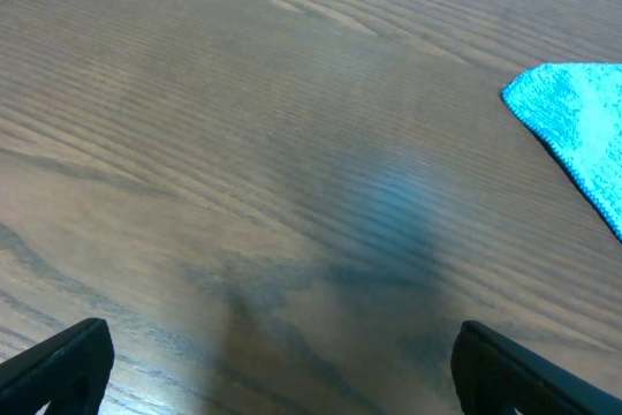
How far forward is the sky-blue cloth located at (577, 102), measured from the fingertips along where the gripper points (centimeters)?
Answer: 20.4 centimeters in the pointing direction.
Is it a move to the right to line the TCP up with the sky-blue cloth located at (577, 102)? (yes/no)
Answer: yes
